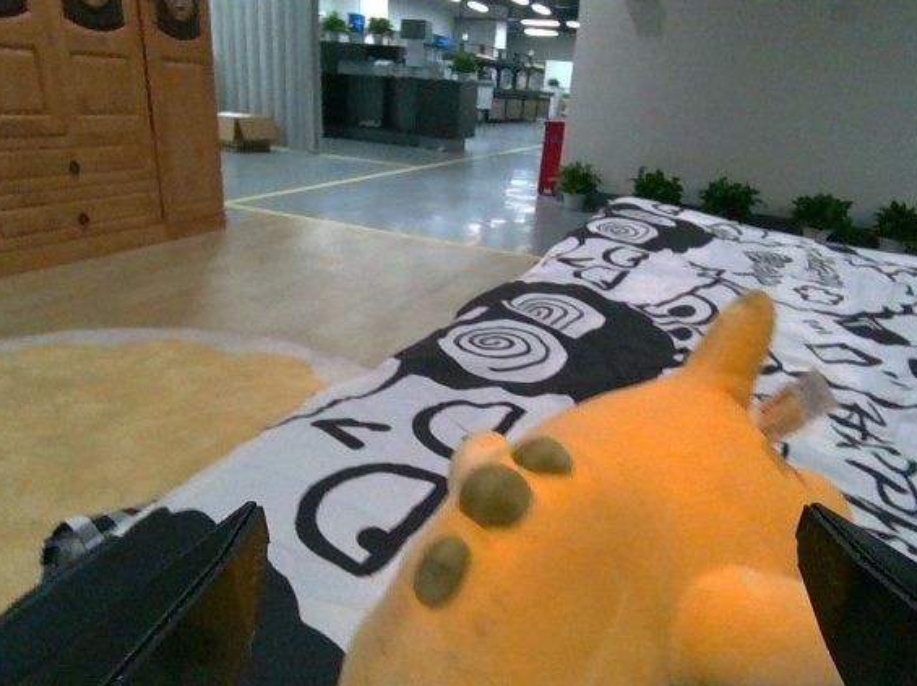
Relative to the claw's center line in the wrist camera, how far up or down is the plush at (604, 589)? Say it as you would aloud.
Three inches down.
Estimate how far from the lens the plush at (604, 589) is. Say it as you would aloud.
Eight inches.
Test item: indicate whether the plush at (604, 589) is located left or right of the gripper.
Right.
